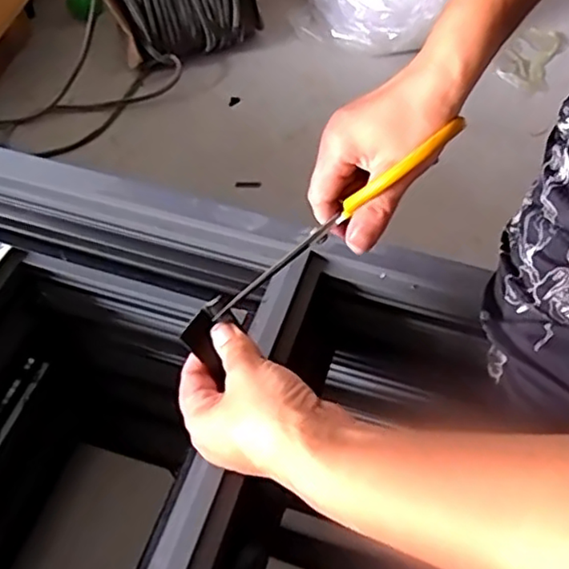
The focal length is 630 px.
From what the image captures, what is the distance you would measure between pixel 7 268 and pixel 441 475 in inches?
19.71

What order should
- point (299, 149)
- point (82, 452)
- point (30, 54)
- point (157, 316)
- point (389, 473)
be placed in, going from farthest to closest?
point (30, 54), point (299, 149), point (82, 452), point (157, 316), point (389, 473)

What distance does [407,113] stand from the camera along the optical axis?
1.240 ft

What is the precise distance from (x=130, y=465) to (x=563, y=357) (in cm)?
62.6

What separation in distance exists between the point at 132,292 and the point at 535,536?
461mm

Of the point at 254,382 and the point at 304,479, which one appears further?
the point at 254,382

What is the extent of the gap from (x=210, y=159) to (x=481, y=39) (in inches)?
32.90

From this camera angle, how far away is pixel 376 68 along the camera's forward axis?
1.20 metres

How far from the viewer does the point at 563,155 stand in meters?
0.37

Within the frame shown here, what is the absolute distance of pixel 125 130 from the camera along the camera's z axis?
3.911 ft

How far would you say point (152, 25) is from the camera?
116.5 centimetres

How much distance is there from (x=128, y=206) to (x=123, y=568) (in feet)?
1.45

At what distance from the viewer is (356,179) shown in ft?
1.41

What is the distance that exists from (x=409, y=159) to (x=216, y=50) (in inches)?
40.71

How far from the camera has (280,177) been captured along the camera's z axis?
110.3cm

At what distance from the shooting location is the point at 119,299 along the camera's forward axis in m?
0.64

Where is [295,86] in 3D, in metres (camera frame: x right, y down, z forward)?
(0.022, -0.405, 1.236)

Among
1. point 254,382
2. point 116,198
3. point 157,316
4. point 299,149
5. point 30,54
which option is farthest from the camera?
point 30,54

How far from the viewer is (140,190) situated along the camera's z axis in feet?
1.84

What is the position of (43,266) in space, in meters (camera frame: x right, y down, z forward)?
(-0.238, -0.021, 0.638)

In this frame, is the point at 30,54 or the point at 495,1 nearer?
the point at 495,1

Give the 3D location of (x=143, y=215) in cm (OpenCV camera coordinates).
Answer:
(-12.5, -6.4, 56.3)

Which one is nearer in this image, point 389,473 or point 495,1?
point 389,473
